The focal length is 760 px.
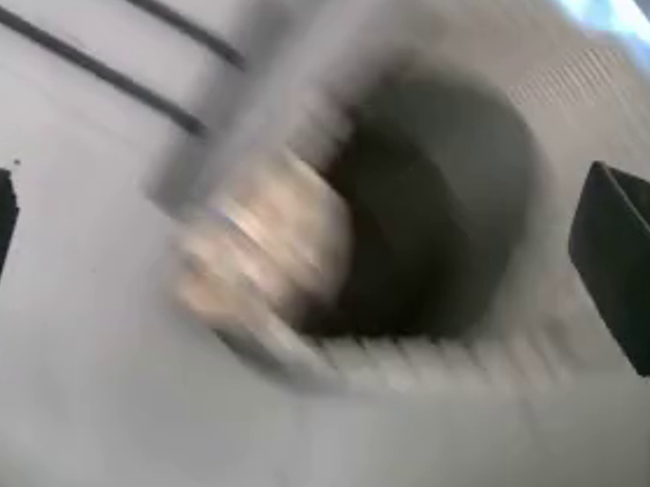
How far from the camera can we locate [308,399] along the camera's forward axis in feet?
3.555

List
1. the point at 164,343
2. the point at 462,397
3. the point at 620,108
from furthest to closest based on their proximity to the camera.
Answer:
the point at 462,397 > the point at 164,343 > the point at 620,108

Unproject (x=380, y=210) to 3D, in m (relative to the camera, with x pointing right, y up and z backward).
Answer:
(0.080, 0.050, -1.157)

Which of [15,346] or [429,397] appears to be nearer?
[15,346]

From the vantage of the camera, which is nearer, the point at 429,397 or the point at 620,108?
the point at 620,108

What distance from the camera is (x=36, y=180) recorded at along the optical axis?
990 millimetres

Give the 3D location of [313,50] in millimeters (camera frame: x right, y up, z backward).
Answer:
(-23, 324, -1252)

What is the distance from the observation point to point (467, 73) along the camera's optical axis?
938mm

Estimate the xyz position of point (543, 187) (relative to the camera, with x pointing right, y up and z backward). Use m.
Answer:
(0.264, 0.070, -0.955)

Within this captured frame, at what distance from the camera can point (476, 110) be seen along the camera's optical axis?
39.36 inches

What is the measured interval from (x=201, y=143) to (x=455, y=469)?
0.613 metres

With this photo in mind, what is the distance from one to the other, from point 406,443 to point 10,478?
0.554 m

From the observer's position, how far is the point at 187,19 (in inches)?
45.44

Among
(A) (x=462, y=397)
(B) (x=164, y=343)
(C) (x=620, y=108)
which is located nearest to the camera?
(C) (x=620, y=108)

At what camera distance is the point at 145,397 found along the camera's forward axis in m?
0.987

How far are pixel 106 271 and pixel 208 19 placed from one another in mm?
446

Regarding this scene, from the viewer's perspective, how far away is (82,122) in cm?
103.8

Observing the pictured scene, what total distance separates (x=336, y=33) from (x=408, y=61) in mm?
420

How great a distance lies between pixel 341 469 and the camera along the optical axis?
1.080m

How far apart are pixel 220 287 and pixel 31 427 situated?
1.462 ft

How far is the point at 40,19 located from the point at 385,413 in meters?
0.765

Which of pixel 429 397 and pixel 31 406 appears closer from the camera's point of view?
pixel 31 406

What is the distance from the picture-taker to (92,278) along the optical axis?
99.3cm
